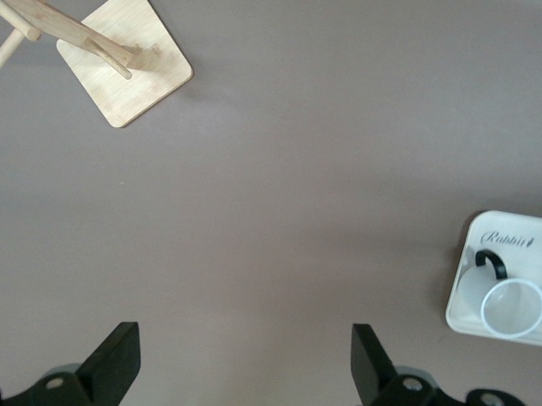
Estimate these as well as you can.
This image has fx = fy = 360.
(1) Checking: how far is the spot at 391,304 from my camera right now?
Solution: 0.64 meters
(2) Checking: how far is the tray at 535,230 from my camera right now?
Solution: 0.60 meters
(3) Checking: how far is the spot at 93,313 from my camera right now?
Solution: 0.65 meters
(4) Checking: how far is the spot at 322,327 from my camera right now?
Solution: 0.65 meters
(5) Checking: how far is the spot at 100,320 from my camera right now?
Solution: 0.66 meters
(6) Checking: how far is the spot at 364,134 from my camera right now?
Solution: 0.59 meters
